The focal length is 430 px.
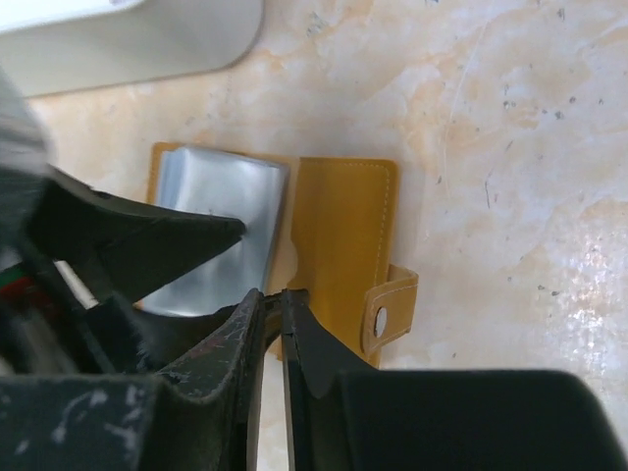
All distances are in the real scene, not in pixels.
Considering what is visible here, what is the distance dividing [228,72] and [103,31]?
0.071m

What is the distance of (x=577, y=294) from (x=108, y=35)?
9.24 inches

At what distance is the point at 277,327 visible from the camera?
7.10 inches

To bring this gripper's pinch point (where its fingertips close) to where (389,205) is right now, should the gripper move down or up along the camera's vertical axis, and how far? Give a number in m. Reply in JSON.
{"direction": "up", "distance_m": 0.033}

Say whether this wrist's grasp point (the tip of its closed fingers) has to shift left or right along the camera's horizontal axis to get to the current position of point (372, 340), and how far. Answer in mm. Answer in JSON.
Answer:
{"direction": "right", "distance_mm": 37}

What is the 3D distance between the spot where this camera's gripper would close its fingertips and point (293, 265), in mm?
69

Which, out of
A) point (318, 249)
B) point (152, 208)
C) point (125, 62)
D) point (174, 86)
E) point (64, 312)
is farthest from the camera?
point (174, 86)

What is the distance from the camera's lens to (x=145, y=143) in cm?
25.5

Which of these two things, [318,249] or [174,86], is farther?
[174,86]

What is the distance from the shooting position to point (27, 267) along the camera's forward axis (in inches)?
3.79

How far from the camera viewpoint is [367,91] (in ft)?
0.694

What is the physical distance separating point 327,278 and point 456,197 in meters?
0.070

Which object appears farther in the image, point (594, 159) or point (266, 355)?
point (266, 355)

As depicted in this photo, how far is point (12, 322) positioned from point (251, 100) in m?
0.172

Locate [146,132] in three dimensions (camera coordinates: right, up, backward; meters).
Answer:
(-0.103, 0.063, -0.254)

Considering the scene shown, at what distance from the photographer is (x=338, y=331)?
189 mm

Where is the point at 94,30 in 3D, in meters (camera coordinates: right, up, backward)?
(-0.096, 0.090, -0.179)

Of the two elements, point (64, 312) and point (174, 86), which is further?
point (174, 86)

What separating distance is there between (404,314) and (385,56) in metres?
0.124

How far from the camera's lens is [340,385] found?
4.1 cm

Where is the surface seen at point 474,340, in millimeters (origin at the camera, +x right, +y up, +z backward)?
(73, -48, -198)

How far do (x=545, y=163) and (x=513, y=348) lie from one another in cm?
8.2

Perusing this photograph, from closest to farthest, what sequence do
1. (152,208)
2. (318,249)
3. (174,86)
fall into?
(152,208), (318,249), (174,86)

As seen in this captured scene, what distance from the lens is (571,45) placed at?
18.5 centimetres

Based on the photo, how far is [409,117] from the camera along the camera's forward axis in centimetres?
20.6

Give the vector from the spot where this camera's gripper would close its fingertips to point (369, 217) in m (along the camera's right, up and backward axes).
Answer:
(0.036, 0.029, -0.029)

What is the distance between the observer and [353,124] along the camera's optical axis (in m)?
0.214
